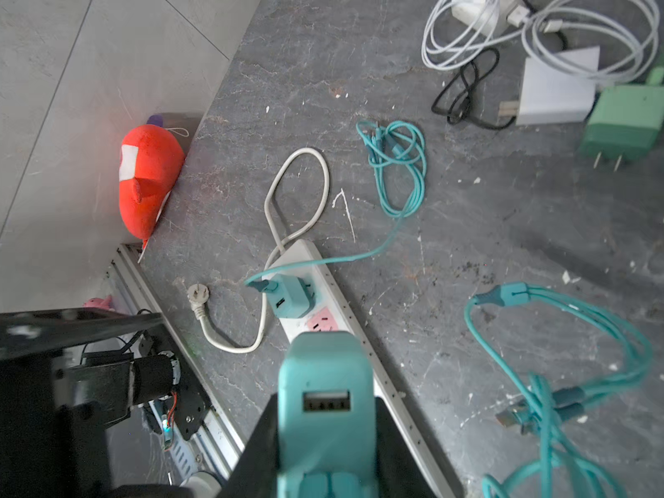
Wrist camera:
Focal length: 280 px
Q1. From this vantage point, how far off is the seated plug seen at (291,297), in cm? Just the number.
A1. 28.4

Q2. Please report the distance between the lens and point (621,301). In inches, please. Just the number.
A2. 8.6

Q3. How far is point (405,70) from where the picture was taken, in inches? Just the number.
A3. 13.3

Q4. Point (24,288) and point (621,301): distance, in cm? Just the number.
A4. 88.5

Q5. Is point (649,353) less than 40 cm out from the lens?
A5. yes

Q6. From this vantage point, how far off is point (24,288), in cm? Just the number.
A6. 53.8

